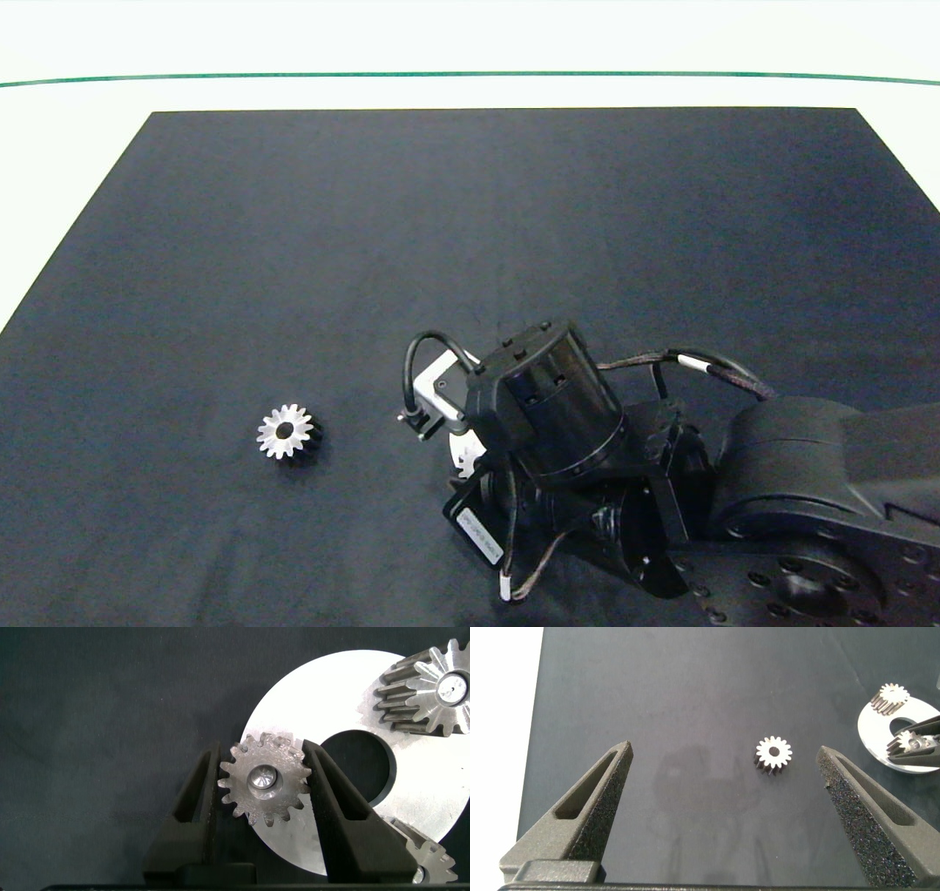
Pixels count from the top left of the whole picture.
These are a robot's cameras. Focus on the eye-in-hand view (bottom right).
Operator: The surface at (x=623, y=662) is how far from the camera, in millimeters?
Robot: Roughly 457 millimeters
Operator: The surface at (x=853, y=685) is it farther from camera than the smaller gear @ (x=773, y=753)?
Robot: Yes
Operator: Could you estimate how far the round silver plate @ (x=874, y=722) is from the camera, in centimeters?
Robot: Roughly 38.3 centimeters
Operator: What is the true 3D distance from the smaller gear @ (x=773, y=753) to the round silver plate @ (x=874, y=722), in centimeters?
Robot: Roughly 18.4 centimeters
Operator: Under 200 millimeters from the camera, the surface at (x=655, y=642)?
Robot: No
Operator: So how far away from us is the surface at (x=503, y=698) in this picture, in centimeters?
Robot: Roughly 43.0 centimeters
